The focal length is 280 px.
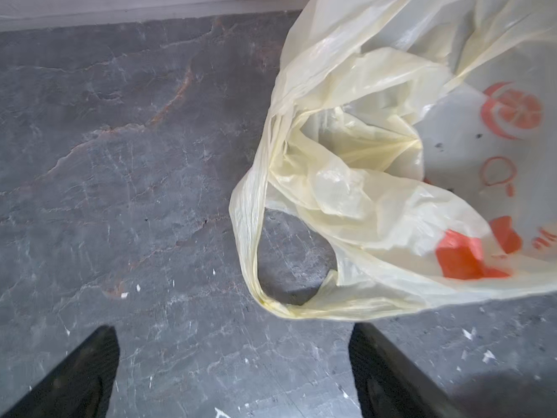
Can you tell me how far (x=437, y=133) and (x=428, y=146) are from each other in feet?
0.057

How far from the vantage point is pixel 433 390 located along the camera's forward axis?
0.074 m

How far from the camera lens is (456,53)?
32.9 centimetres

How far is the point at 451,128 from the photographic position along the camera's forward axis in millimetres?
323

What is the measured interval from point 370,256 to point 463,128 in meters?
0.196

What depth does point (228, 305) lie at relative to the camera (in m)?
0.269

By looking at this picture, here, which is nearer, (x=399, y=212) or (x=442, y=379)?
(x=399, y=212)

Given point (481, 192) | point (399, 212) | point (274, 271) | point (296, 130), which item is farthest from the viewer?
point (481, 192)

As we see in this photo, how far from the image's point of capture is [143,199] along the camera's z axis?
0.262 meters

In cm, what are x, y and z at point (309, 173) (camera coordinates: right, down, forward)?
(2.3, -2.7, 23.0)

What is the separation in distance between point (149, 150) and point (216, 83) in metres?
0.096

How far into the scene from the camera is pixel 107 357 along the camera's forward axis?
0.271 ft

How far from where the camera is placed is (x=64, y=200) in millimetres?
249

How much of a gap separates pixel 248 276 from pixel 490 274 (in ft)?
0.568

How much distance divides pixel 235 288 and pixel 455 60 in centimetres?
32.5

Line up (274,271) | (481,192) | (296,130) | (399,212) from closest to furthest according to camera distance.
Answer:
(399,212) → (296,130) → (274,271) → (481,192)

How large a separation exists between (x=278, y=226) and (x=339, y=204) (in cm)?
7.6

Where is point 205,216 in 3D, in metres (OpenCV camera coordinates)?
(-0.073, 0.006, 0.272)

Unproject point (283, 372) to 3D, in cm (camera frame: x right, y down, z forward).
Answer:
(0.2, 13.8, 27.2)

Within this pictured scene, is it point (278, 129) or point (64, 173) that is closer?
point (278, 129)

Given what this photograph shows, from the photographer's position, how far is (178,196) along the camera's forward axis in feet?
0.880

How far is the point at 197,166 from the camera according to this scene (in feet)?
0.897

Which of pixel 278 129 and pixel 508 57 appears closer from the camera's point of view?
pixel 278 129
